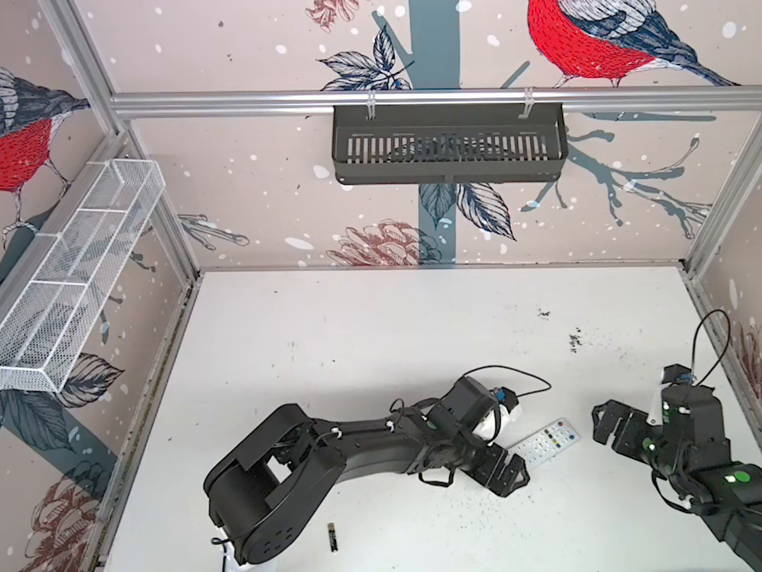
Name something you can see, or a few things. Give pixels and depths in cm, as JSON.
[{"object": "white wire mesh basket", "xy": [35, 343], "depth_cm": 72.2}]
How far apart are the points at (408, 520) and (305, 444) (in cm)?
39.4
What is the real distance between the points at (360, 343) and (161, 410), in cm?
40.6
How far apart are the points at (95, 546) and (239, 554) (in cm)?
58.6
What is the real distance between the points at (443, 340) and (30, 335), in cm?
70.7
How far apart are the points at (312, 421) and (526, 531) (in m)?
0.488
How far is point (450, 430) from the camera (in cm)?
73.0
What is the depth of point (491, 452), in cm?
80.8
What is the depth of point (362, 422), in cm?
61.1
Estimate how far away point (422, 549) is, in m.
0.839
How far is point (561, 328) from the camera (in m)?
1.133
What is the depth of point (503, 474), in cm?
80.2
